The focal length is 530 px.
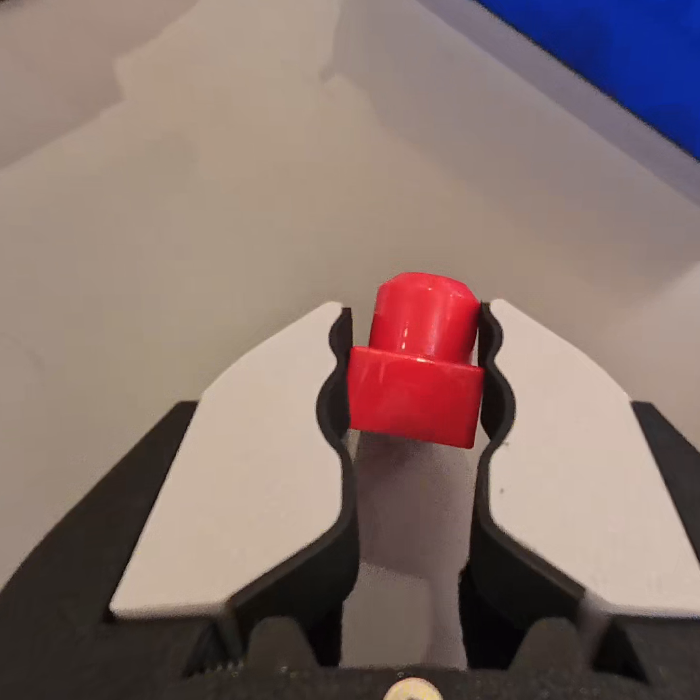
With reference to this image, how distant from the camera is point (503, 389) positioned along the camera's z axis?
9.4 centimetres

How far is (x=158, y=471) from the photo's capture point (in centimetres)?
8.4

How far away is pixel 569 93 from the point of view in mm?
273

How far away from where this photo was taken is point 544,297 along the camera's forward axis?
8.49 inches

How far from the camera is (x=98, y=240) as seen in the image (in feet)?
0.651

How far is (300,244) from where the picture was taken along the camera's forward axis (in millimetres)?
210

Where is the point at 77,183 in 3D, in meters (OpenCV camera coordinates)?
(-0.096, -0.061, 0.207)

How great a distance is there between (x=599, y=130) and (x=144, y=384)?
0.250 m

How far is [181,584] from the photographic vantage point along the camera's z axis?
0.222 feet

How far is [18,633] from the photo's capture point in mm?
65

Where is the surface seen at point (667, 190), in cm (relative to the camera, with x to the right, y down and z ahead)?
(16.6, -8.3, 25.4)

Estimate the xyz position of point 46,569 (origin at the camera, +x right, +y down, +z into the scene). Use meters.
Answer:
(-0.037, 0.027, 0.072)

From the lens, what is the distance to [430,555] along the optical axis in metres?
0.169
